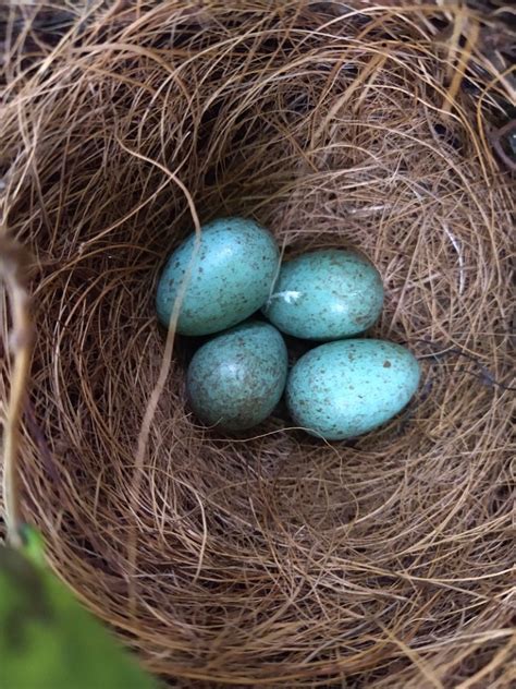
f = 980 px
width (the speckled egg at (351, 387)) = 1.9 cm
the speckled egg at (351, 387) len = 2.8 cm
the speckled egg at (351, 387) camera range = 20.0 cm
